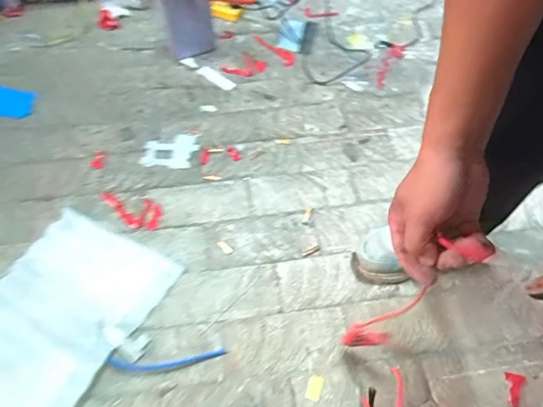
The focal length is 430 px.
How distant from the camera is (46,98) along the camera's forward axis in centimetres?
118.5

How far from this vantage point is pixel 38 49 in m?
1.350

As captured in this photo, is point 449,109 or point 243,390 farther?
point 243,390

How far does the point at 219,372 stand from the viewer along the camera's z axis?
2.546 feet

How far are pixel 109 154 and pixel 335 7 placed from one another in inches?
32.71

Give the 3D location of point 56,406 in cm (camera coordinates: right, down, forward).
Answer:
(-37.3, 35.3, 74.3)

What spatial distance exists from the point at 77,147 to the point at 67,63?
386 mm

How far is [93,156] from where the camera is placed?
1.064 metres

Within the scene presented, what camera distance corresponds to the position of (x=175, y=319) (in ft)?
2.731

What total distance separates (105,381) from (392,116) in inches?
35.32

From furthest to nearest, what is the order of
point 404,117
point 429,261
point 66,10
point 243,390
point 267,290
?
point 66,10 > point 404,117 > point 267,290 > point 243,390 > point 429,261

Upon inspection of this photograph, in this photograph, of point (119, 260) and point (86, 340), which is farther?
point (119, 260)

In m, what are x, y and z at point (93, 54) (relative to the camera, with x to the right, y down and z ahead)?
(-0.550, -0.463, 1.327)

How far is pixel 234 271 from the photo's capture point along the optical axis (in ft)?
2.909

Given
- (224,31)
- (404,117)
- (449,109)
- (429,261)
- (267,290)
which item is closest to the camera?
(449,109)

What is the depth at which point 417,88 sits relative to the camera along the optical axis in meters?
1.153

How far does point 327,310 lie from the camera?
2.756 ft

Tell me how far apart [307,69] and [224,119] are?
29.0cm

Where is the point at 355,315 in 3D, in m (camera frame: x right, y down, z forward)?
(0.163, 0.217, 0.830)

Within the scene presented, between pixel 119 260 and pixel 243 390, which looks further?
pixel 119 260

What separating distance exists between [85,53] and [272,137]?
690 mm

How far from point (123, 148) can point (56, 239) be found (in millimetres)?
281

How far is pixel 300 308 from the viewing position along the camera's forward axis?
33.07 inches
